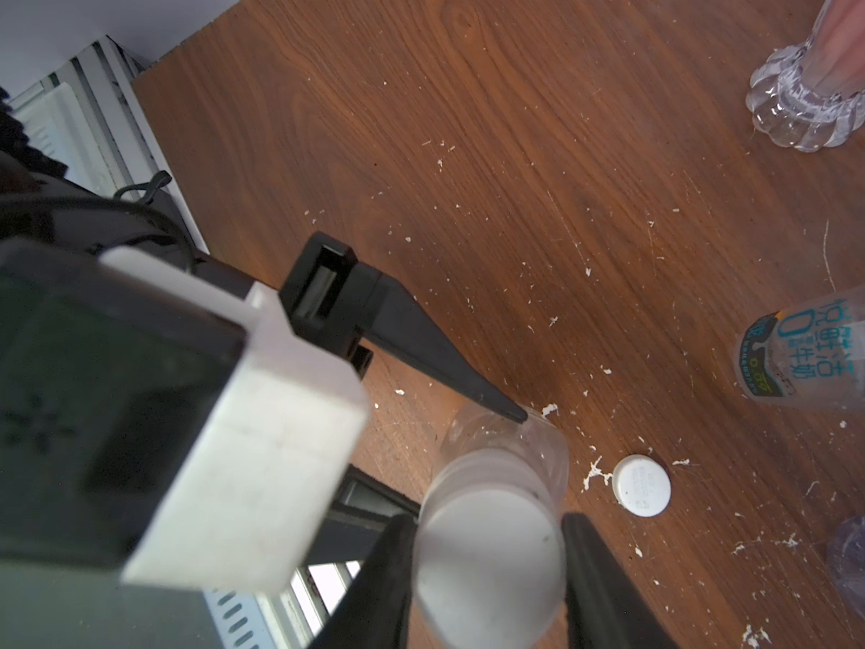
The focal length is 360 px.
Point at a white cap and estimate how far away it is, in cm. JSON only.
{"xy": [640, 476], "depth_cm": 28.0}
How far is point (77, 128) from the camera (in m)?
0.388
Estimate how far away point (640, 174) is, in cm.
33.0
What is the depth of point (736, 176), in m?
0.324
